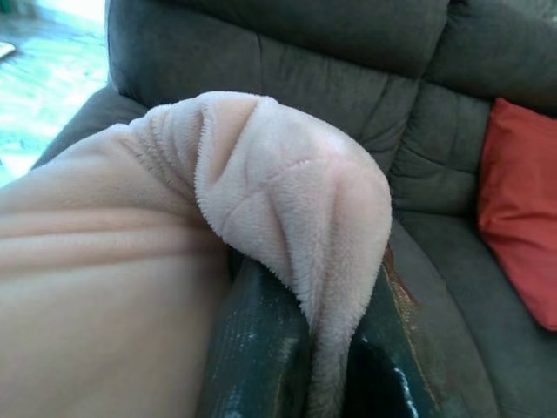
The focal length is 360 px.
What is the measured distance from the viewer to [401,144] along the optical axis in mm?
902

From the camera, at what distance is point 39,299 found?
0.267ft

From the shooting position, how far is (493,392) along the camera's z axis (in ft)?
1.96

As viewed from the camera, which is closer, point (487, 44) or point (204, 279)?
point (204, 279)

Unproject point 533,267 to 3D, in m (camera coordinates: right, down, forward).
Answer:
(0.549, 0.134, 0.759)

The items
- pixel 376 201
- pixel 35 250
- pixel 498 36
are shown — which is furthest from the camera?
pixel 498 36

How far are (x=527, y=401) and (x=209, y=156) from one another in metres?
0.77

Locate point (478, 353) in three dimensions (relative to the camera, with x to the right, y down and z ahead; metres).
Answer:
(0.359, 0.269, 0.634)

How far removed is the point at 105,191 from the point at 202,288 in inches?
1.55

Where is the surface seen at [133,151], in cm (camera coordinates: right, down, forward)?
(-4.3, -1.6, 10.2)

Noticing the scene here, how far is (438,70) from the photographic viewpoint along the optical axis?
34.06 inches

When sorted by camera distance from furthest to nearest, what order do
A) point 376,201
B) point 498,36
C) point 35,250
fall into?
point 498,36
point 35,250
point 376,201

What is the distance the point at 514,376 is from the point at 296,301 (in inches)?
29.69

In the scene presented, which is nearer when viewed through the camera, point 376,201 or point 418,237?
point 376,201

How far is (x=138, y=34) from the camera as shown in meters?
0.65

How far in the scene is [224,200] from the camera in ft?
0.24

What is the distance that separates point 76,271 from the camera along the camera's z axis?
0.09 meters

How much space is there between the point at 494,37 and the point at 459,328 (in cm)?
68.5

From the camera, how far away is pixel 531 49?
2.824 ft

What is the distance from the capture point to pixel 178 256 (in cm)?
9.8

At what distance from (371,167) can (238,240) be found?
1.16 inches

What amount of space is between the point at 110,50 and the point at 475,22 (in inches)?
32.07
